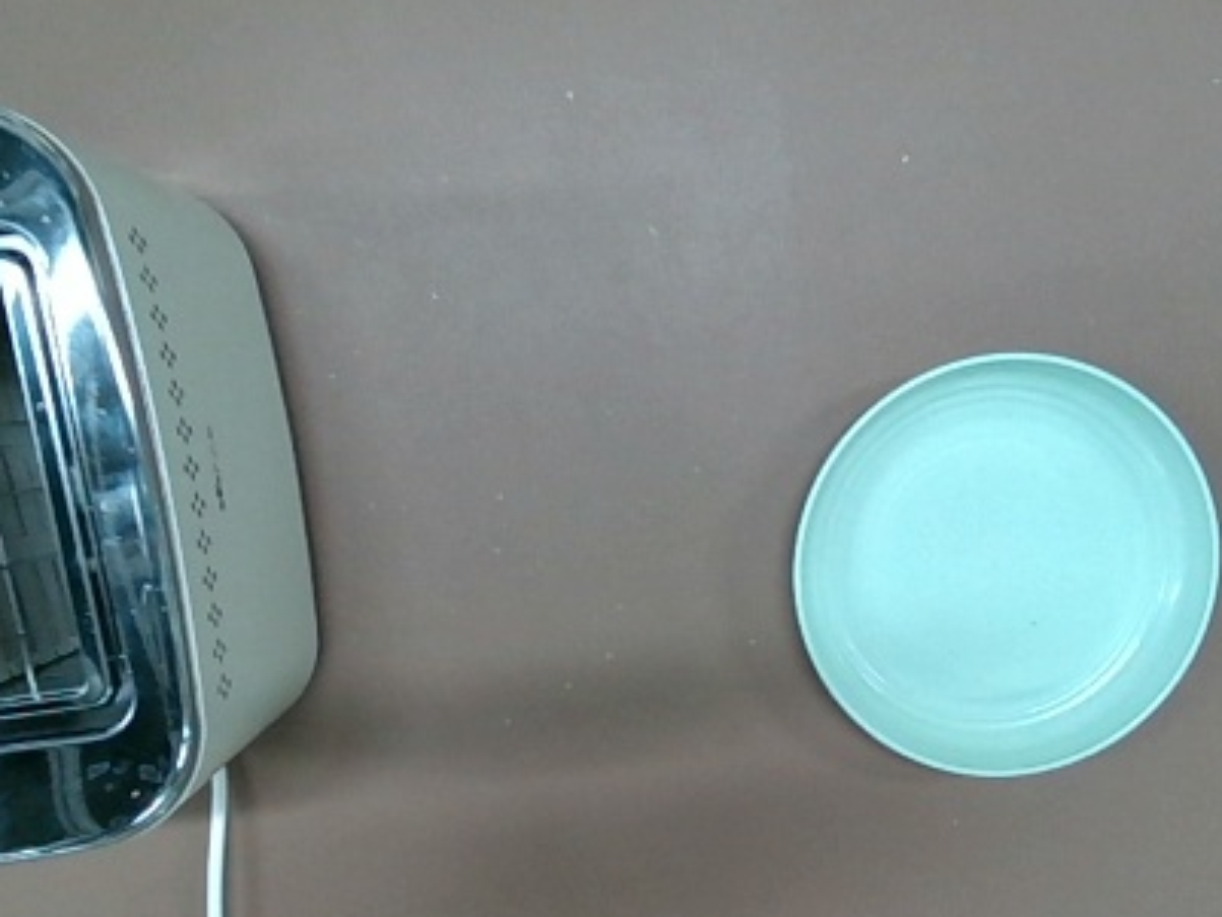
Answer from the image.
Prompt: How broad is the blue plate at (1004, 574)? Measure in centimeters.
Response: That'd be about 19.7 centimeters.

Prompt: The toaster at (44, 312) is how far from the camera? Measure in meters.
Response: Roughly 0.371 meters.

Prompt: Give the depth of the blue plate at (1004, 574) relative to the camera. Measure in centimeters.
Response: About 56.6 centimeters.

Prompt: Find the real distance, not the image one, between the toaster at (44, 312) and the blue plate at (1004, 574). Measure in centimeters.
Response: ~42.1 centimeters

